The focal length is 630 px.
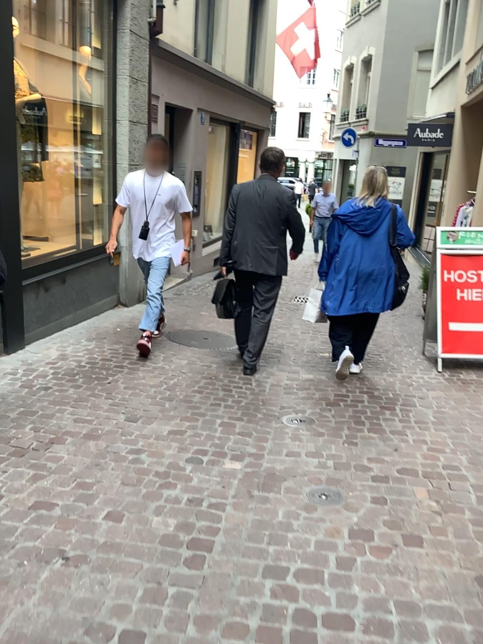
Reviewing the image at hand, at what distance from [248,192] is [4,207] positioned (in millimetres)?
1867

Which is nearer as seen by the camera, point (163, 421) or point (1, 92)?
point (163, 421)

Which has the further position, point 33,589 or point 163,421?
point 163,421

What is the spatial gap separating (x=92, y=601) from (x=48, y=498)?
72 centimetres

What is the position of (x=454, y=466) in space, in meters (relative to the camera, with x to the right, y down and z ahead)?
(1.10, 0.74, 3.22)

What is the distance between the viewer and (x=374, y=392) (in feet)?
14.6

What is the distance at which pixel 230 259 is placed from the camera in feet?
15.4

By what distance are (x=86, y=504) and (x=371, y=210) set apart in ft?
9.39

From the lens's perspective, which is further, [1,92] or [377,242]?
[377,242]

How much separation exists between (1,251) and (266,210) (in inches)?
78.7

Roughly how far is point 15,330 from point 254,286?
5.72 ft

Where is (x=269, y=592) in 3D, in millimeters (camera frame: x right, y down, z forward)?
(95, 929, 2152)

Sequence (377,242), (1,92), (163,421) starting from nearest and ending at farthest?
(163,421) < (1,92) < (377,242)

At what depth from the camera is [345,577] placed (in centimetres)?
226

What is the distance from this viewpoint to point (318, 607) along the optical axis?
2087 millimetres

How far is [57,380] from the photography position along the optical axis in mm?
4150

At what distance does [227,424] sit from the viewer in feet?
12.1

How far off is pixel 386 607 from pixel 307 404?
2.07 metres

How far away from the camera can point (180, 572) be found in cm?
224

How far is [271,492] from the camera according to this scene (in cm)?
288

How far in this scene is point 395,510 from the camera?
109 inches

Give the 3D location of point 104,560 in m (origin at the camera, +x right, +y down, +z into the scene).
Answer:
(-0.49, 0.86, 2.27)

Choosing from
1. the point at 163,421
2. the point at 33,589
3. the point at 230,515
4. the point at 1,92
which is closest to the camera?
the point at 33,589
